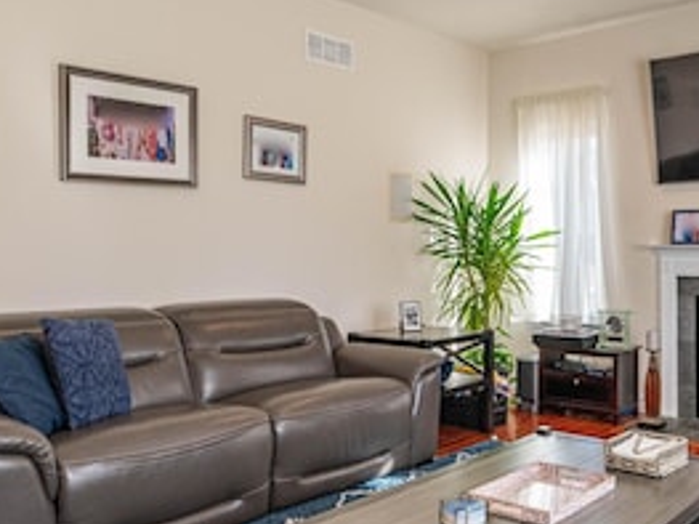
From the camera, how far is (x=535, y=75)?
562 centimetres

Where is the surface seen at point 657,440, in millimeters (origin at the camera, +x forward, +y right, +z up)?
(2343, 1022, -587)

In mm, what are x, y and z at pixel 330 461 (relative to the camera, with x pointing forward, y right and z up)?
(3414, -62, -897)

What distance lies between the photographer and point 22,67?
3597 mm

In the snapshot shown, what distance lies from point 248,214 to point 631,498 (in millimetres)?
2945

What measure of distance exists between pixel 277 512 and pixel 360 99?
9.16 ft

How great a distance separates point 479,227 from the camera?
16.6 ft

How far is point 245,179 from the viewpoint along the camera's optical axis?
4415 millimetres

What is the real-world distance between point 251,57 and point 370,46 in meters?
0.99

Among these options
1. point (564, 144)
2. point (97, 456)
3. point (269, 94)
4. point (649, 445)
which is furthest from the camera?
point (564, 144)

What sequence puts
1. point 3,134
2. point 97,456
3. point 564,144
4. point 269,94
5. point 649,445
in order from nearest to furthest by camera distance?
point 649,445 < point 97,456 < point 3,134 < point 269,94 < point 564,144

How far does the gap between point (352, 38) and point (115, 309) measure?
2358 millimetres

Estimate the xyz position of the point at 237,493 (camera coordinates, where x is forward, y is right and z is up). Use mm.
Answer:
(3090, -424, -925)

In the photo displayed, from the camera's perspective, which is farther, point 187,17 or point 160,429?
point 187,17

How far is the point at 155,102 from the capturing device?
4022 mm

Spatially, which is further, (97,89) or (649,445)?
(97,89)

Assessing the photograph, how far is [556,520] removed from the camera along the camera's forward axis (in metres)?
1.84

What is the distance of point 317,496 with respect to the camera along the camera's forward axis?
11.2ft

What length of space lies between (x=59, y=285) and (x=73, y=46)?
44.6 inches

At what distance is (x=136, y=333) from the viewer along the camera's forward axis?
359 cm

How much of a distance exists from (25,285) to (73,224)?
357 millimetres

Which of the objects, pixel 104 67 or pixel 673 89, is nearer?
pixel 104 67

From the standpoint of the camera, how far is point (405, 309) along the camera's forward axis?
16.8 ft
